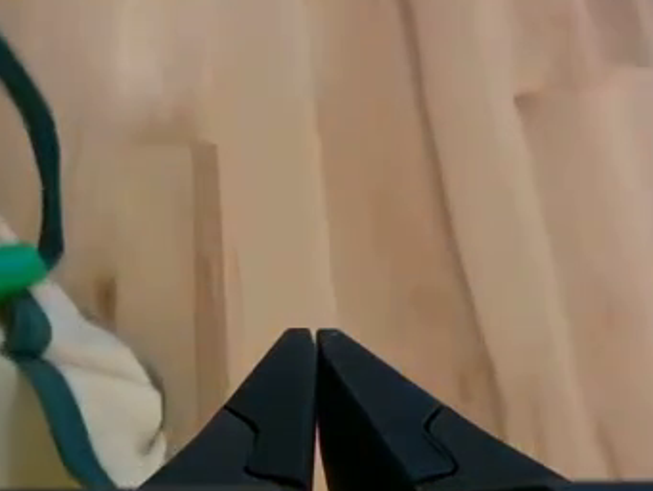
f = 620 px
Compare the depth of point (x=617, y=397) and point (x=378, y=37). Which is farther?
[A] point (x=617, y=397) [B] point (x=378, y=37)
[B]
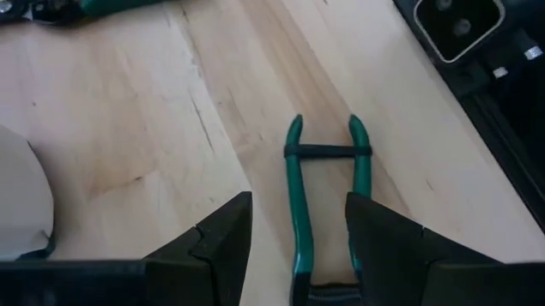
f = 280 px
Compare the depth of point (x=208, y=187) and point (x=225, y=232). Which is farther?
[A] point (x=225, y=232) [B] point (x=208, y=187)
[B]
